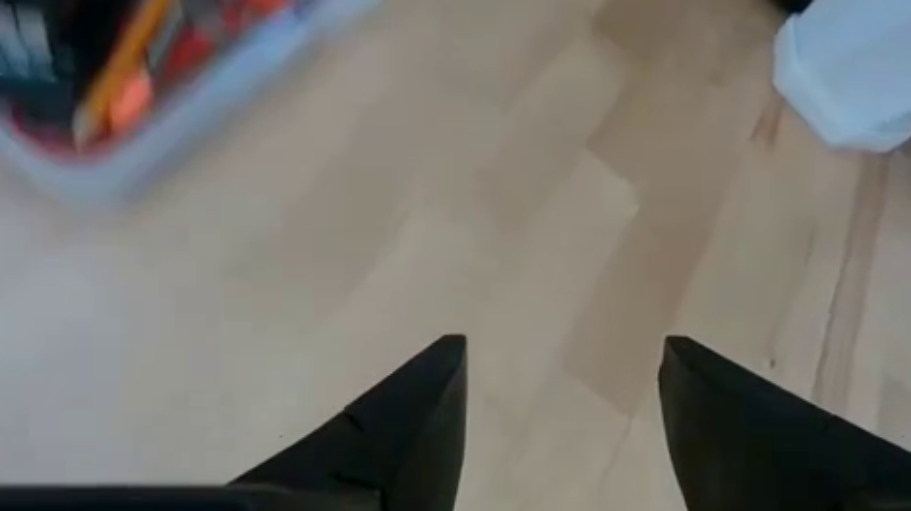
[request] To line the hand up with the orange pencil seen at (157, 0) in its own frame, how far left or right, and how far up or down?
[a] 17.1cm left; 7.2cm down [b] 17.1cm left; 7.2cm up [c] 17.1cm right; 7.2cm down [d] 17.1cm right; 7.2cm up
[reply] b
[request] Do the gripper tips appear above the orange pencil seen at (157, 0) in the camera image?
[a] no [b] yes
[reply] a
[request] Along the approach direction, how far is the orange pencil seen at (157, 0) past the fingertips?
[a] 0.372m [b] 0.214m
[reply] b
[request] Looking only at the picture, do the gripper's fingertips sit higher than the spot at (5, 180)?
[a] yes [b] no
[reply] b
